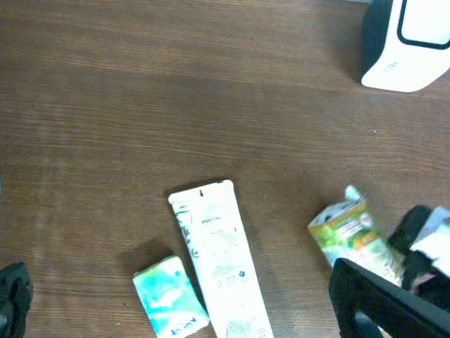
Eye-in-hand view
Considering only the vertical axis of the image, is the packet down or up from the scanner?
down

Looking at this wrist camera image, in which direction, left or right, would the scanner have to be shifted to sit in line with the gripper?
left

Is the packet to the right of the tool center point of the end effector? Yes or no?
Yes

